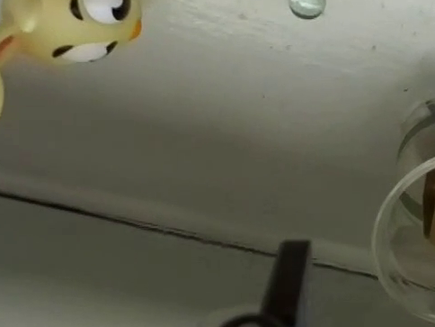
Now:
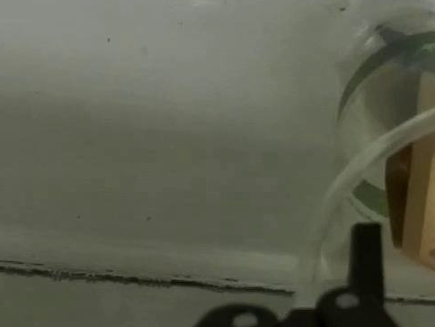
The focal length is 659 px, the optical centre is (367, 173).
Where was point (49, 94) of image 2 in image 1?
[222, 125]
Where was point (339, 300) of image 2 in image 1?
on the gripper
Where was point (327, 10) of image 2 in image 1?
[397, 90]
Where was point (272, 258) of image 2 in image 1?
[342, 247]
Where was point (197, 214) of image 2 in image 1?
[298, 211]
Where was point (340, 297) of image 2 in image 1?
on the gripper
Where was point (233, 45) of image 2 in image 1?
[337, 106]
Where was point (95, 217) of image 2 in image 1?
[233, 206]
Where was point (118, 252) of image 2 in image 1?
[243, 231]
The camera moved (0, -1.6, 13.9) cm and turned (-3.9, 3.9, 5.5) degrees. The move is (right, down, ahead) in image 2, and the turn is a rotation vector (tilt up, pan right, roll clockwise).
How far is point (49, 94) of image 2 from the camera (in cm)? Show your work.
In image 1: (222, 125)
Lens distortion: small
Corrected for the turn = (222, 125) rotated by (3.9, -3.9, -5.5) degrees = (167, 95)
Parallax in x = 167 - 49 = 118 px
Pixels from centre = 167 - 367 = -200 px
Depth = (focal length × move right - pixels from centre × move ahead) / parallax = (659 × 0 - (-200) × 13.9) / 118 = (0 - (-2780)) / 118 = 2780 / 118 = 23.6 cm
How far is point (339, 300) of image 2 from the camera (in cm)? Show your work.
In image 1: it moves with the camera, so can't triangulate
Depth ≈ 12.4 cm
